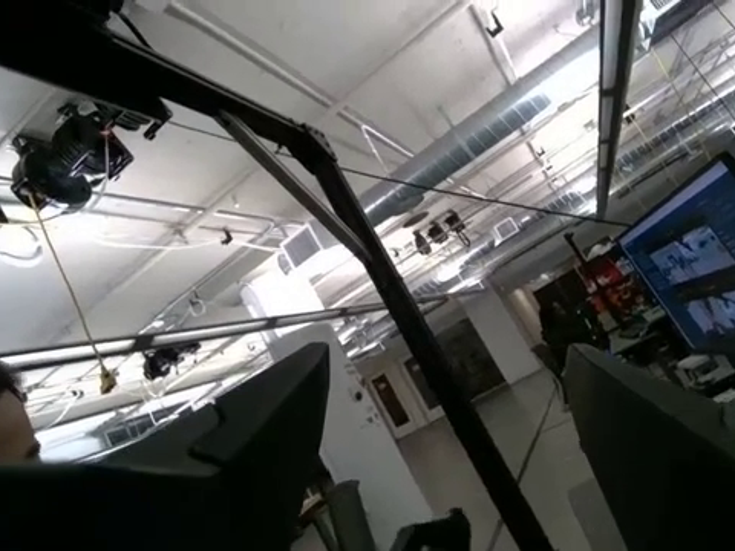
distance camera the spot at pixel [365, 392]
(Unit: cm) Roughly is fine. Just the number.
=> 533
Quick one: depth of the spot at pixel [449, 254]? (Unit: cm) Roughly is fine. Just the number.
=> 599
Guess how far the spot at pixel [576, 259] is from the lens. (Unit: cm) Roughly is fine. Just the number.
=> 567
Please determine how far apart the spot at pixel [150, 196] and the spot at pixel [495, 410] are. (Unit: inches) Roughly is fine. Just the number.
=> 159
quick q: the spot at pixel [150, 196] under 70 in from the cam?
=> Nope
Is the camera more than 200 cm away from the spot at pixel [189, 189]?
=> Yep
